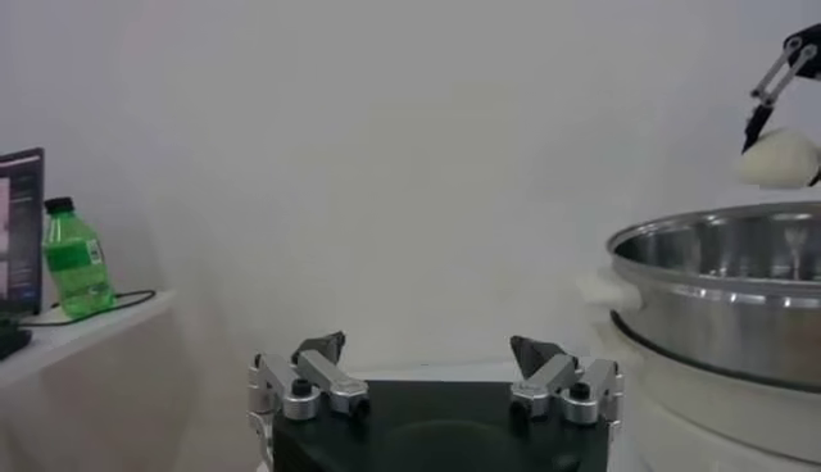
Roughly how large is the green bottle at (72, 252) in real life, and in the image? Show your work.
Physical span ~ 17.0 cm
Edges: (57, 198), (90, 313)
Apparent span = sqrt((90 - 57)**2 + (313 - 198)**2) = 120 px
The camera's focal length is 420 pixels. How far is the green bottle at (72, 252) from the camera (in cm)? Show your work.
Distance from the camera = focal length * physical span / apparent span = 420 * 17.0 / 120 = 59.5 cm
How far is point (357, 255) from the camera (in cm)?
71.4
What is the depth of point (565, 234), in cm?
63.6
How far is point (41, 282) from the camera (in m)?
0.661
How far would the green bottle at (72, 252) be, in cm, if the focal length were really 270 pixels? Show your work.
Distance from the camera = focal length * physical span / apparent span = 270 * 17.0 / 120 = 38.2 cm
